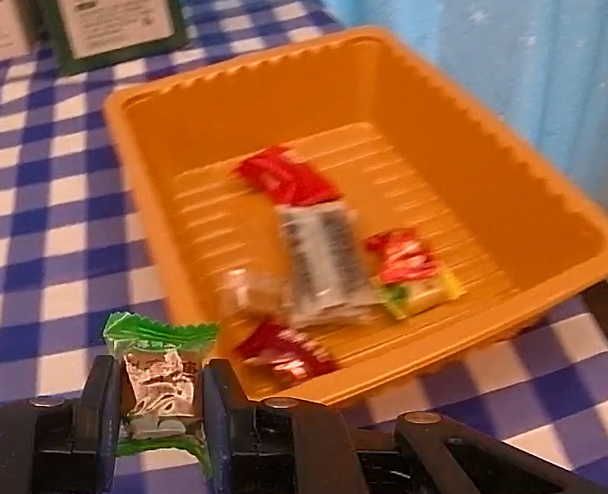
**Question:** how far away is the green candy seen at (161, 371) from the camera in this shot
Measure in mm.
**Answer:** 132 mm.

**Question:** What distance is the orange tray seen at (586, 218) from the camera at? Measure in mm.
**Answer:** 306 mm.

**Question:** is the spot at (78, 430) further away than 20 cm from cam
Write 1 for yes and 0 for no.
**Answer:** 0

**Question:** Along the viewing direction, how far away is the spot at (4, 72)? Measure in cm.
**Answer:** 59.0 cm.

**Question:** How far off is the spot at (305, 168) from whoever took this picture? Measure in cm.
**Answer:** 41.3 cm.

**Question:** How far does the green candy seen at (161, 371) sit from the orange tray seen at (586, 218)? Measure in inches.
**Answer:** 9.8 in.

